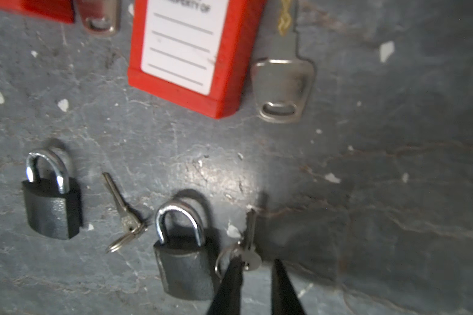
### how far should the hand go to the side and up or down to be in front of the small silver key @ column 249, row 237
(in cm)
0.2 cm left / 0.7 cm up

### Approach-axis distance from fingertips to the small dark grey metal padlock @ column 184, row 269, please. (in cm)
0.6 cm

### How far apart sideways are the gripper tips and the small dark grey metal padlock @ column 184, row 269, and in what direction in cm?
3.5 cm left

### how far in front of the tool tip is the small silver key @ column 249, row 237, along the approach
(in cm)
1.0 cm

